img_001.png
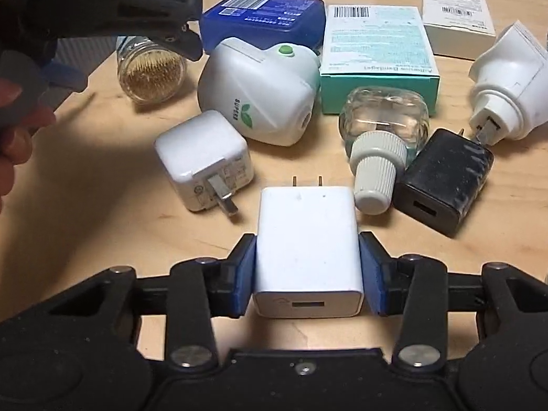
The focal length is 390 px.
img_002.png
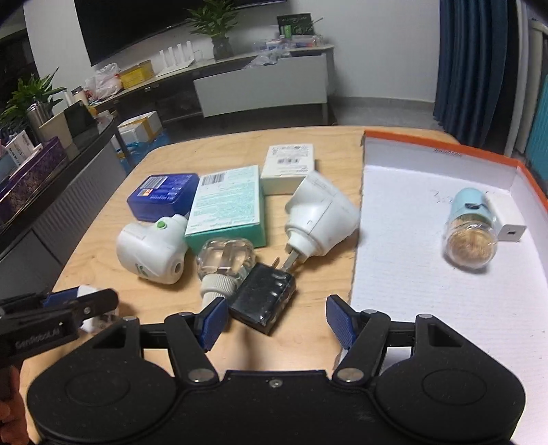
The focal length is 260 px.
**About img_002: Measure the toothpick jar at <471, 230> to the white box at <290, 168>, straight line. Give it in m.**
0.198

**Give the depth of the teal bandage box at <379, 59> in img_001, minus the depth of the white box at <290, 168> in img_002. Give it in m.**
-0.050

